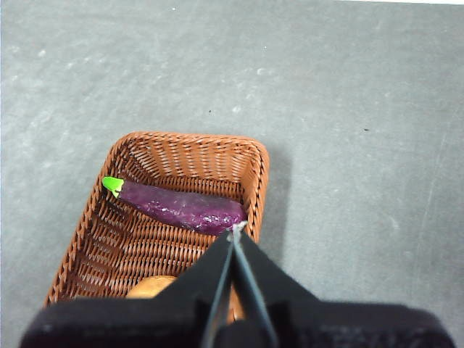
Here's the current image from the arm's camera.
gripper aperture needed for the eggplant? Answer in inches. 1.4
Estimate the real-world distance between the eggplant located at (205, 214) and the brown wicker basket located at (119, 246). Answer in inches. 4.7
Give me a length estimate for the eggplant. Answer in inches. 5.5
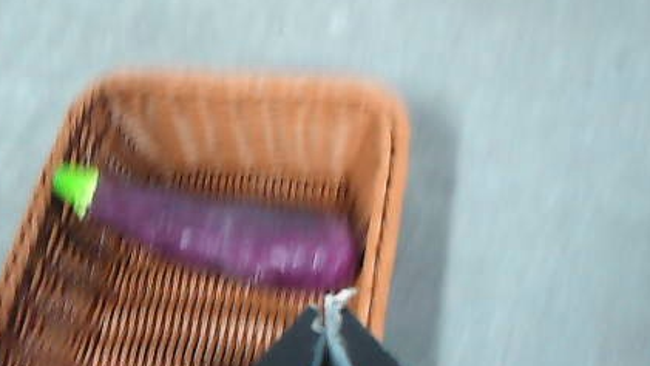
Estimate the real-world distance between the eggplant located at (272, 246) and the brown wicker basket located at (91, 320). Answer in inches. 4.7
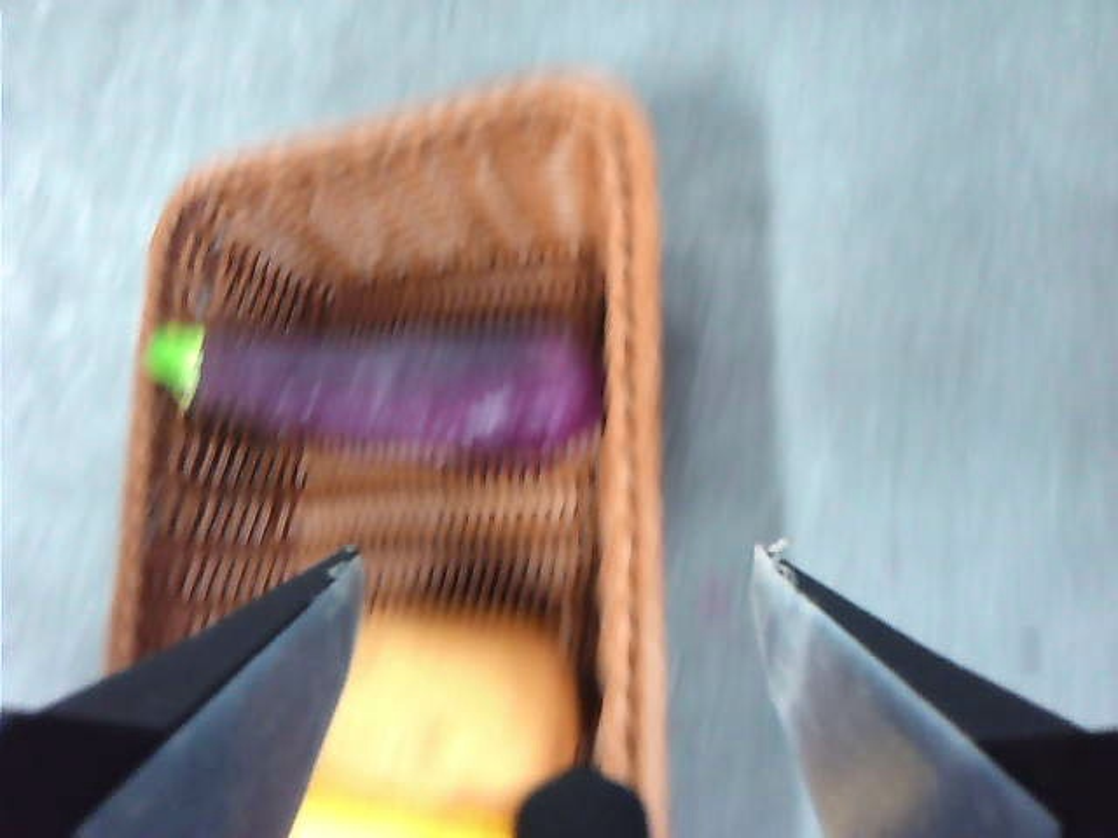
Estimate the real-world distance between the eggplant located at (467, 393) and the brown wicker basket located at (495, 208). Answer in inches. 3.4
